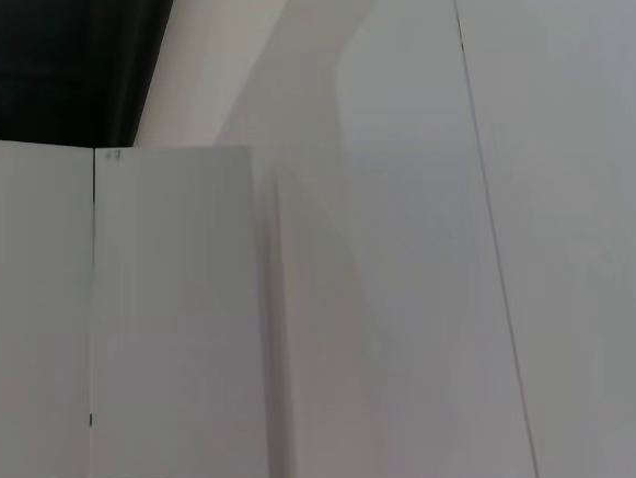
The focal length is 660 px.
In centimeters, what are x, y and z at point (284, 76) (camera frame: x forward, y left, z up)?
(133.5, 6.8, 32.6)

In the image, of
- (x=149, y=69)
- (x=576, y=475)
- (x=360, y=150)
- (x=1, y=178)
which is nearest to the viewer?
(x=576, y=475)

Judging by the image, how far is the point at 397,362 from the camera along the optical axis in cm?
90.7

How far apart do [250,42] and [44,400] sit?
88.6 centimetres

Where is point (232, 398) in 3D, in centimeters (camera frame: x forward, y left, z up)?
(125.9, 16.2, -30.3)

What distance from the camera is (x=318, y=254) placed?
116.4 cm

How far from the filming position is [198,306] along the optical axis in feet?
4.253

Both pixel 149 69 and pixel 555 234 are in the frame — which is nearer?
pixel 555 234

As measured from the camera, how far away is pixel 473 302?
2.487 ft

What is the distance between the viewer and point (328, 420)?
3.623 ft

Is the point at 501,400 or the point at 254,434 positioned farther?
the point at 254,434

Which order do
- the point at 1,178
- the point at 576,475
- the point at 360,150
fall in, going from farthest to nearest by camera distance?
the point at 1,178, the point at 360,150, the point at 576,475

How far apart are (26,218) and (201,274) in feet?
1.131

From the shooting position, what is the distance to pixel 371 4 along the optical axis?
0.994 meters

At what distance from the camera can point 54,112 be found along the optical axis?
3.925 meters

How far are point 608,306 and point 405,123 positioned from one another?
405 mm

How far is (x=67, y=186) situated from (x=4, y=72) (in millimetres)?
2692

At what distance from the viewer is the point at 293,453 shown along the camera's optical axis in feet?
4.057

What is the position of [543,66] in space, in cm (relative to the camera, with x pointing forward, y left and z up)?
(66.0, -22.3, 17.0)

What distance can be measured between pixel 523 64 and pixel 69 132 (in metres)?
3.753

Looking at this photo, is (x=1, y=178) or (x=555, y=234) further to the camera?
(x=1, y=178)

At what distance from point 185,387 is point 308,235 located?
1.214 feet

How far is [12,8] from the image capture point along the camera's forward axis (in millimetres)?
3286
